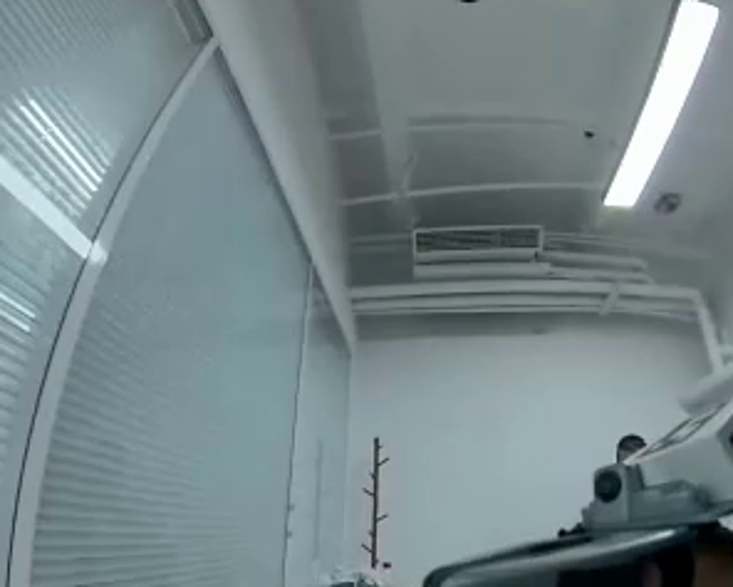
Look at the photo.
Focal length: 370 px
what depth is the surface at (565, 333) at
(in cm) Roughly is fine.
305 centimetres
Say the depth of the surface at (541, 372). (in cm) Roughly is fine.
289 centimetres
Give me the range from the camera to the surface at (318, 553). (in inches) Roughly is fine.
64 inches
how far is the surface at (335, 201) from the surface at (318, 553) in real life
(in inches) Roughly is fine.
89 inches
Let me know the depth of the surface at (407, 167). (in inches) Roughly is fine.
108 inches
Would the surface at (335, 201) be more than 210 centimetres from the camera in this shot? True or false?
True
